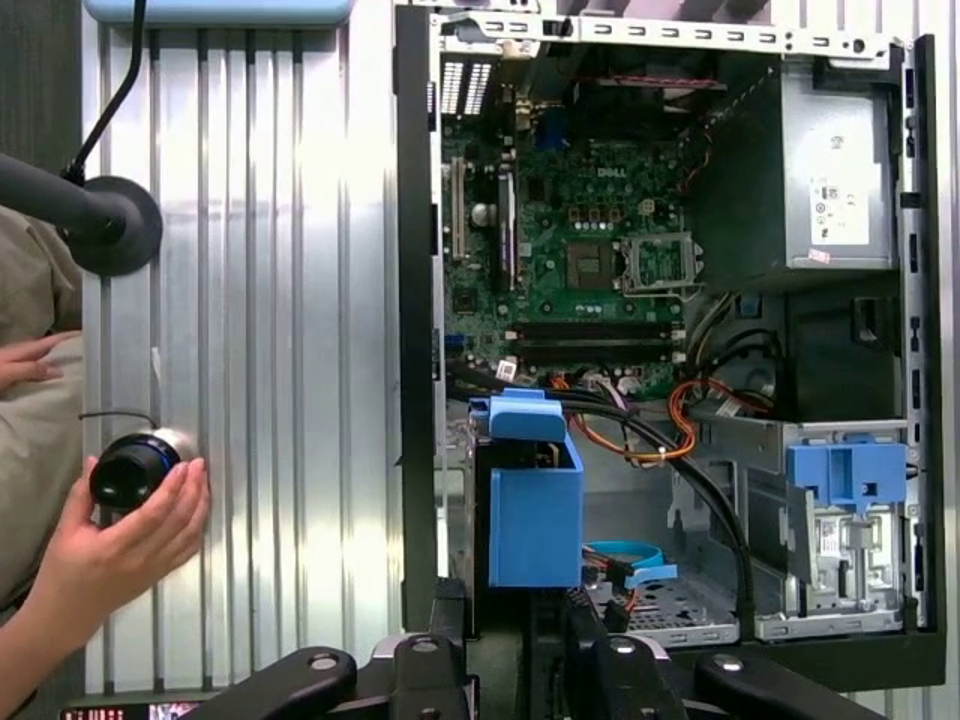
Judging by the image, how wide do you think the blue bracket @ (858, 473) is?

Around 43 mm.

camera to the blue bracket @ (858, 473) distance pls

Around 386 mm.

